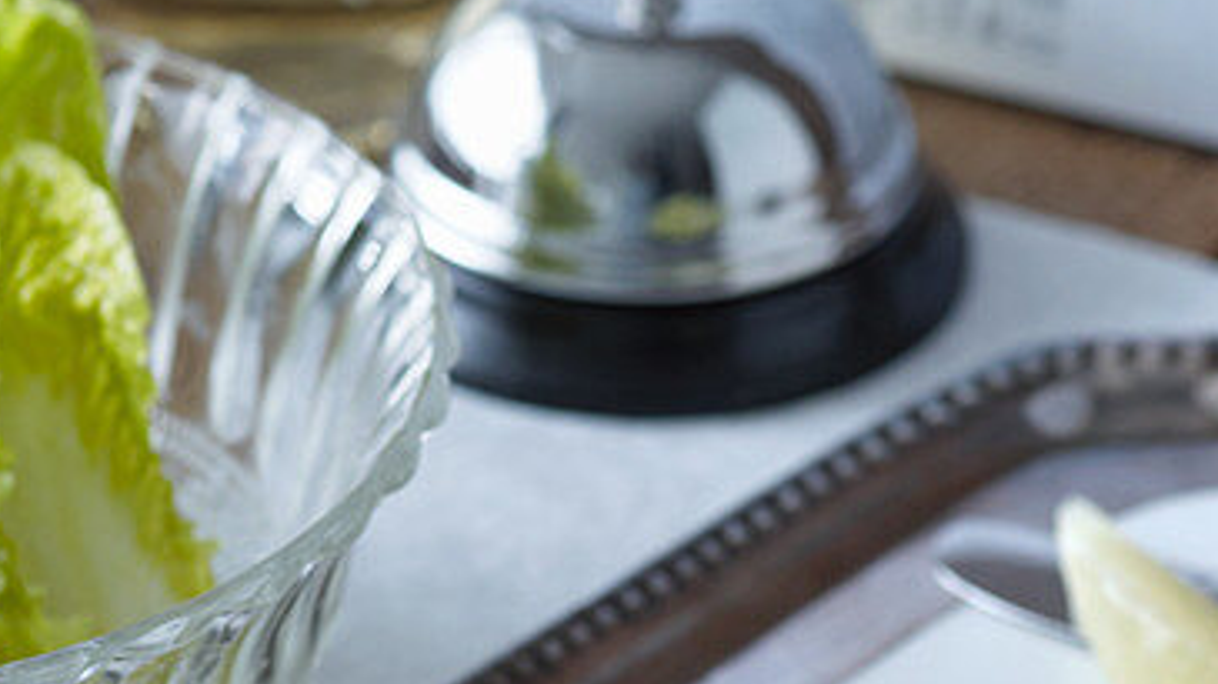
dist the romaine lettuce leaf at [55, 395] to the bell black base at [715, 331]: 5.1 in
dist point [1116, 281] to point [1062, 75]: 2.3 in
dist point [605, 422] to point [849, 125]: 2.4 in
